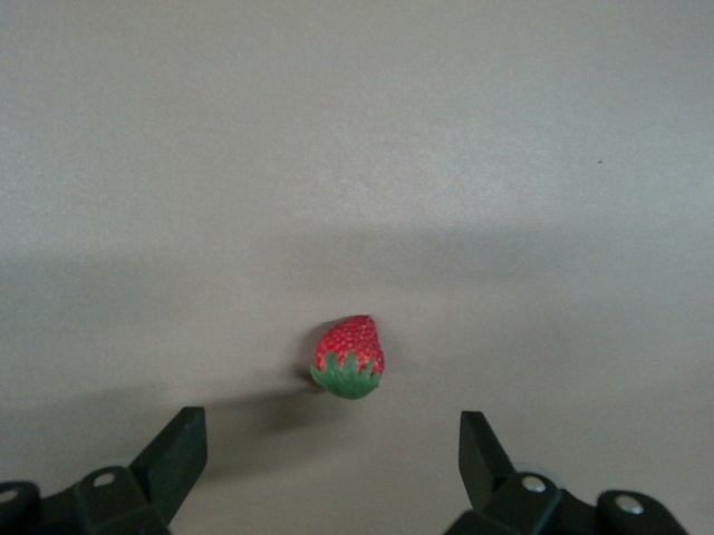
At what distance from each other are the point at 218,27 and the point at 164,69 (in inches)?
1.12

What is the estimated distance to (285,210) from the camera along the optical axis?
0.627 ft

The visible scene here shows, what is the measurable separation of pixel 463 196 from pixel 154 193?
0.140 meters

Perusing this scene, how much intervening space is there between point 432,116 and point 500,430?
166 millimetres

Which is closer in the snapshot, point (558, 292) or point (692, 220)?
point (558, 292)

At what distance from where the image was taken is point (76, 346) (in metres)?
0.173

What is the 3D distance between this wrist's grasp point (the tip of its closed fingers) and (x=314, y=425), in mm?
41

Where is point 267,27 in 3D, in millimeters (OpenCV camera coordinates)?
(-40, -104, 183)

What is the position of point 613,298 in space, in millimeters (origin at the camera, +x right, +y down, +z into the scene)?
(143, 15, 243)

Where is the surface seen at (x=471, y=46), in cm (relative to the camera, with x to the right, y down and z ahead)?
(5.4, -11.0, 20.8)

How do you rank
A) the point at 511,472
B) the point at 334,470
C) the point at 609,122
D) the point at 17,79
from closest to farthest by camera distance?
the point at 511,472 → the point at 17,79 → the point at 334,470 → the point at 609,122

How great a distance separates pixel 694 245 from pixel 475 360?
0.157 meters

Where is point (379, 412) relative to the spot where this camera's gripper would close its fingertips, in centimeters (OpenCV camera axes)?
(2.0, 0.6, 4.7)

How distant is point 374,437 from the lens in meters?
0.211

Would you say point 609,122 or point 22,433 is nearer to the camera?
point 22,433

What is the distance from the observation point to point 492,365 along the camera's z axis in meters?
0.225

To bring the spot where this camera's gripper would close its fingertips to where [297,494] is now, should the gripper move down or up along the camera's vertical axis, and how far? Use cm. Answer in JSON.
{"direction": "down", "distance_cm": 4.3}

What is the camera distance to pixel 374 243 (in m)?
0.203

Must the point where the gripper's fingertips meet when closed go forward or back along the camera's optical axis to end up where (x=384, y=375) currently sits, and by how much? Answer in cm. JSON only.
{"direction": "forward", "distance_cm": 4.6}

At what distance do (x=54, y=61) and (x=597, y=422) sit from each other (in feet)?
1.033

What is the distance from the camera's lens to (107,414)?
17.8 cm

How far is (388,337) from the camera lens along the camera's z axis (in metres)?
0.209

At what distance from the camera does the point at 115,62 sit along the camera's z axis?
16.9 cm

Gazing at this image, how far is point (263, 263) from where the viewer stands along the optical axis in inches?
7.50

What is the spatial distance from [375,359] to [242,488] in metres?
0.088

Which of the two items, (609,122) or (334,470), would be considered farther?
(609,122)

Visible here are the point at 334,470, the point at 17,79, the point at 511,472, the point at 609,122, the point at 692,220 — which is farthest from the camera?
the point at 692,220
